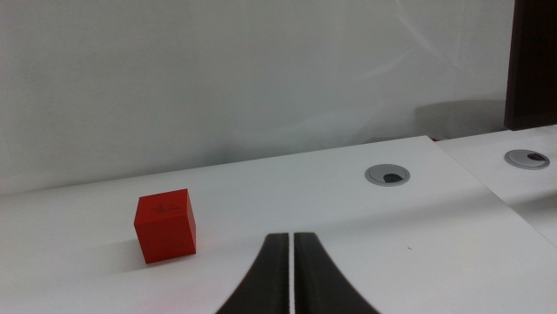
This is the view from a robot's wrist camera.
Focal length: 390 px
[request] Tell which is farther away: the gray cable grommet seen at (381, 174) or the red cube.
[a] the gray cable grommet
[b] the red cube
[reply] [a] the gray cable grommet
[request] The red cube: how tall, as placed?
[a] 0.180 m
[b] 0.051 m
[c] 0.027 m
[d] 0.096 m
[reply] [b] 0.051 m
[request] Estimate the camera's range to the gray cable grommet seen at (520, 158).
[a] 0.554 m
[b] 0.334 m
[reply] [a] 0.554 m
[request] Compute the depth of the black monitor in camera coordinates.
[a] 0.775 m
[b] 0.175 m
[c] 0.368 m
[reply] [c] 0.368 m
